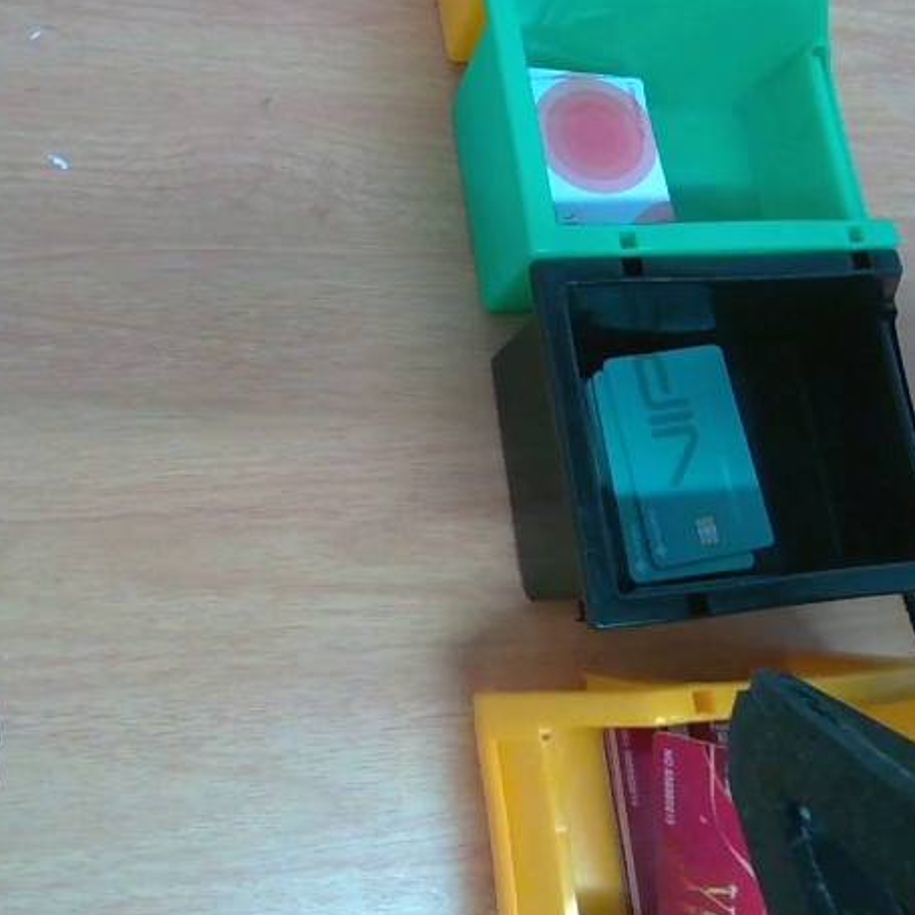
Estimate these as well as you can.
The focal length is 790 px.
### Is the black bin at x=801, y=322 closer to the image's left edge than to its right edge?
No.

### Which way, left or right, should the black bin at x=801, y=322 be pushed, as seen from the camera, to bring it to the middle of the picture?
Left.

